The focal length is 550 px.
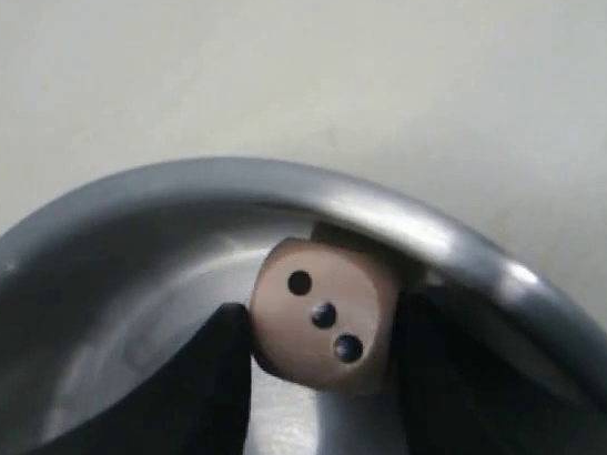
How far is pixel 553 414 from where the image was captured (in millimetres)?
70

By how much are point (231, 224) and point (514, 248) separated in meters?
0.066

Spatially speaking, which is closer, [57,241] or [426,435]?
[426,435]

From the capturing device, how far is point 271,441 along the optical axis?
0.466 feet

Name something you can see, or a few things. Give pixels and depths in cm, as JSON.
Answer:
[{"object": "steel bowl", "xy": [115, 205], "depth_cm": 11.6}, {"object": "tan die", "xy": [325, 317], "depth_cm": 10.6}]

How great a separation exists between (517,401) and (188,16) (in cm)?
13.3

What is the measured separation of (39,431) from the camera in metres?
0.158

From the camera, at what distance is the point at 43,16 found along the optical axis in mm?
174

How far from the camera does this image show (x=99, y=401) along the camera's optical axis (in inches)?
6.21

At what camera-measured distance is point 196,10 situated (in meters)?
0.156

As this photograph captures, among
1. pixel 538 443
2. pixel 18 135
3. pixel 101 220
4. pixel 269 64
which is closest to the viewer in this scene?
pixel 538 443

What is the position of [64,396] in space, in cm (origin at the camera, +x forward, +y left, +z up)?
(15.9, 6.8, -4.8)

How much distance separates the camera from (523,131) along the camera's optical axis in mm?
126

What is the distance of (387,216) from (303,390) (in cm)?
6.4

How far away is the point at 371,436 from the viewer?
13.4 centimetres

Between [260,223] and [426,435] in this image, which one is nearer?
[426,435]

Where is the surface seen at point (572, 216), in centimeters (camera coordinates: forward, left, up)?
(12.2, -5.9, 0.2)

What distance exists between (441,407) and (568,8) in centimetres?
9.4
